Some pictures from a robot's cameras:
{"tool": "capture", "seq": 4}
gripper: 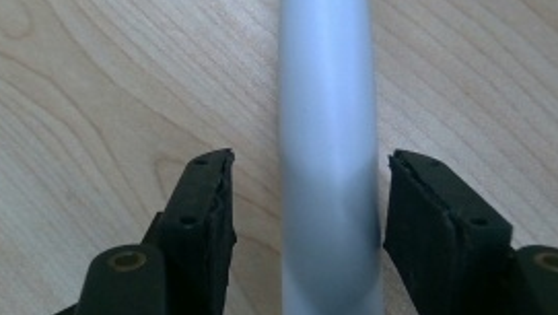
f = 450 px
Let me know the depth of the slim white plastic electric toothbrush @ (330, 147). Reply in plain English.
About 9.1 centimeters from the camera.
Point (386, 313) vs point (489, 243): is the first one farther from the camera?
yes
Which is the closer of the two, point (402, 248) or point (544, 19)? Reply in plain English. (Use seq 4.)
That's point (402, 248).
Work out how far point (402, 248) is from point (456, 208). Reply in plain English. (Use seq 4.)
Somewhere around 1.9 centimeters.
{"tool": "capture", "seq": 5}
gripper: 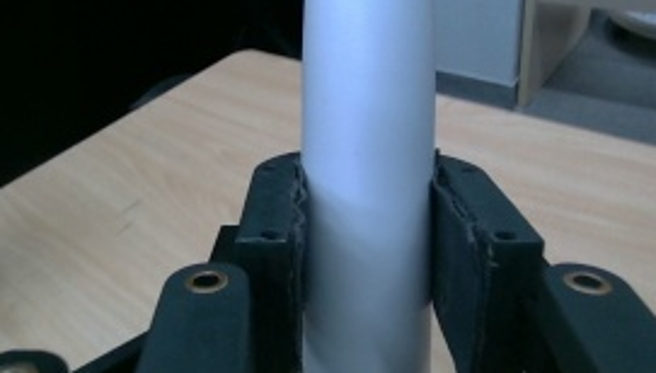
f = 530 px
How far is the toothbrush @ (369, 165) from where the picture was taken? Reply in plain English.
About 9.0 centimeters from the camera.
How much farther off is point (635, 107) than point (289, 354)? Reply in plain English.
137.2 centimeters more distance.
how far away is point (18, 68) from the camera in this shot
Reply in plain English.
105.3 centimeters or so.
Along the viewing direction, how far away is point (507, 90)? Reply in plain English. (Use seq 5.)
Somewhere near 150.0 centimeters.
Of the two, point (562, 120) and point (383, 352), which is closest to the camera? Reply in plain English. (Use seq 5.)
Point (383, 352), I think.
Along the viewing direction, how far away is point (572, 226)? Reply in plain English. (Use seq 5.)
Around 37.6 centimeters.
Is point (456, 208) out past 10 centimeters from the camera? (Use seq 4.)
no
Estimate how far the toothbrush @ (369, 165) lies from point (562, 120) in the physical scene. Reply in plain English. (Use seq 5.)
roughly 152.1 centimeters
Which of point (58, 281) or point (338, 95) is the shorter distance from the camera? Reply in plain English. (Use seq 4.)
It looks like point (338, 95) is nearer.
